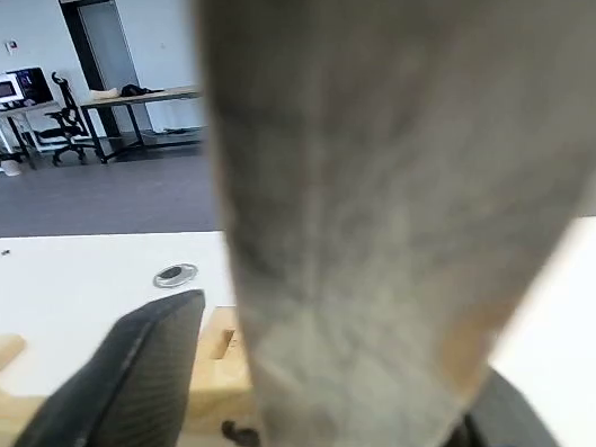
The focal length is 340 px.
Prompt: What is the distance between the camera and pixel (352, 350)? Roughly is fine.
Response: 5cm, roughly.

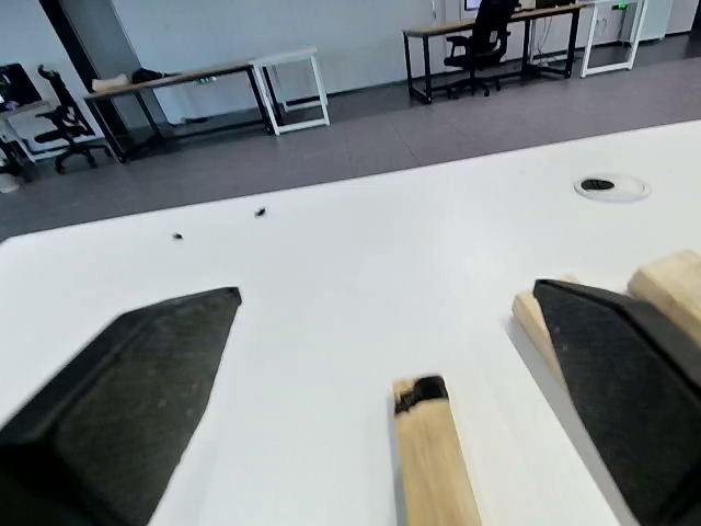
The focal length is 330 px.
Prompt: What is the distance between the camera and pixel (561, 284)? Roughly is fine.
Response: 9cm, roughly.

